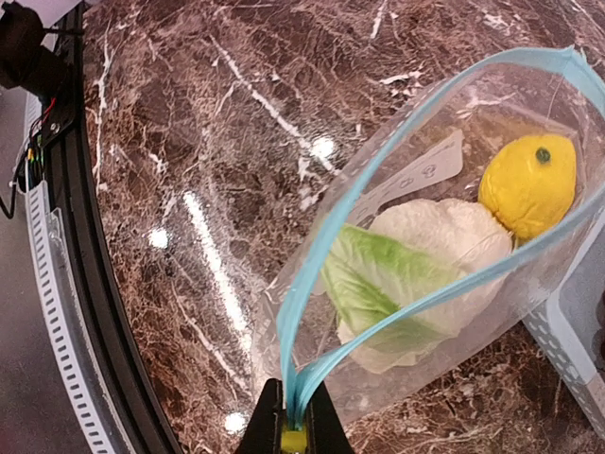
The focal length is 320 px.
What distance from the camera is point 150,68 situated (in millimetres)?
315

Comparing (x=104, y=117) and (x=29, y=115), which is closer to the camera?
(x=104, y=117)

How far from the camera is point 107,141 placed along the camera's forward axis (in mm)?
307

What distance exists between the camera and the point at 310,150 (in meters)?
0.258

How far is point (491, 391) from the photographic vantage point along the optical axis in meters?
0.196

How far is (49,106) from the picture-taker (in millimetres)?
334

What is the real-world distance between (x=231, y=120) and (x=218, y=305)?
161 mm

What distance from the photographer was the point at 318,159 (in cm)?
25.5

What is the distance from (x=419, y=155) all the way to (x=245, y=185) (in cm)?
14.2

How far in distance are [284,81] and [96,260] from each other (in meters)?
0.250

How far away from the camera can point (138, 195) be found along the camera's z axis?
0.284 meters

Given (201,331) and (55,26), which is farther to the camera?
(55,26)

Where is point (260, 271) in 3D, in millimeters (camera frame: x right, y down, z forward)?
(-26, 34, 248)

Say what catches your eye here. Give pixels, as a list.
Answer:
- blue zipper (319, 248)

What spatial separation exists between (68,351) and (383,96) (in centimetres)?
40.0

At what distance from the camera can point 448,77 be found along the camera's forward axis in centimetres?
24.5

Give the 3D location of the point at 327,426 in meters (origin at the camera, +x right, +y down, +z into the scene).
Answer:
(0.008, 0.046, 0.066)

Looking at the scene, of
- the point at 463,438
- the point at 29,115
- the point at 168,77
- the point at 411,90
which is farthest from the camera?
the point at 29,115
